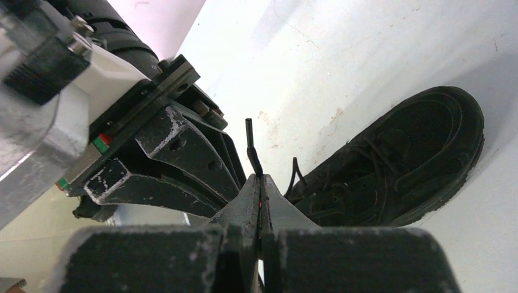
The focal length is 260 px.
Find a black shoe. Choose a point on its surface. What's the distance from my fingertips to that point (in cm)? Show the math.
Where the fingertips would meet: pixel (259, 178), depth ≈ 14.9 cm
Black shoe: pixel (394, 174), depth ≈ 24.1 cm
Forward = object depth − fingertip depth = 24.1 − 14.9 = 9.2 cm
Right of the fingertips ≈ 12.4 cm
Down from the fingertips ≈ 0.7 cm
Total distance = √(forward² + right² + down²) = √(9.2² + 12.4² + 0.7²) = 15.5 cm
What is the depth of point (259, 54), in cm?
50.1
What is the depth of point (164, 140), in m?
0.13
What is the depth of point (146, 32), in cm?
69.9
